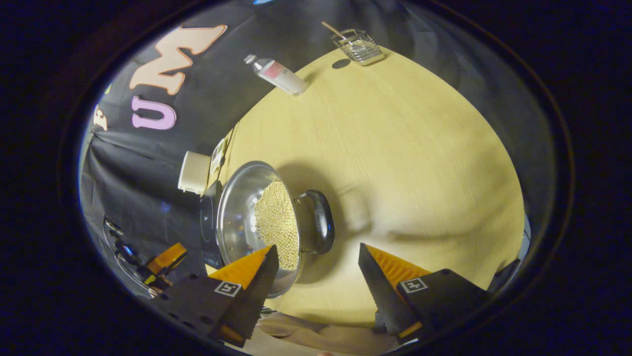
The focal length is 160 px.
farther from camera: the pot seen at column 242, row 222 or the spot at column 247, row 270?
the pot seen at column 242, row 222

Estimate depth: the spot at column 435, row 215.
14.8 cm

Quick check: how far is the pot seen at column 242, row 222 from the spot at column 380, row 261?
32.9 cm

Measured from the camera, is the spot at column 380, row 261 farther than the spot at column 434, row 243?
no

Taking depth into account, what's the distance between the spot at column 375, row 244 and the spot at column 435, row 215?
8.9 cm

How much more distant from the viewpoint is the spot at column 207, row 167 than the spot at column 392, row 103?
53.2 cm

